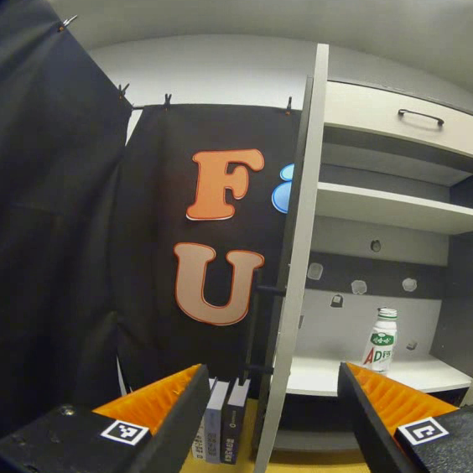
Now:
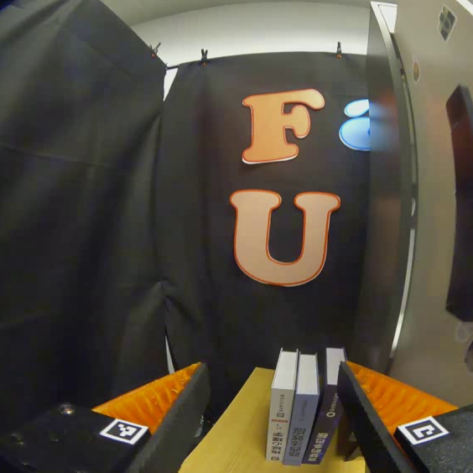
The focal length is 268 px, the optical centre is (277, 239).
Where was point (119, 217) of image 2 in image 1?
[81, 258]
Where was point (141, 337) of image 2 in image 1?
[96, 357]
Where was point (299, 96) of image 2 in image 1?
[243, 156]
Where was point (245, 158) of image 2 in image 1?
[188, 215]
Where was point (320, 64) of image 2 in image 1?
[269, 120]
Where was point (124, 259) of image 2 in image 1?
[84, 293]
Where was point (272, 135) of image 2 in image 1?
[213, 194]
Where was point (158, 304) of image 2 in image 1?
[111, 330]
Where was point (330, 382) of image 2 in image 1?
[231, 402]
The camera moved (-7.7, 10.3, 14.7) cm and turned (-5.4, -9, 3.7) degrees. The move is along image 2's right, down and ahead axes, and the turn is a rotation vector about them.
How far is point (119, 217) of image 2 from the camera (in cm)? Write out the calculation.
In image 1: (81, 258)
Lens distortion: too large to triangulate
Estimated depth: about 63.1 cm
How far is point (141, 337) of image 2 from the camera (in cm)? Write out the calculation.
In image 1: (96, 357)
Lens distortion: too large to triangulate
Estimated depth: about 66.6 cm
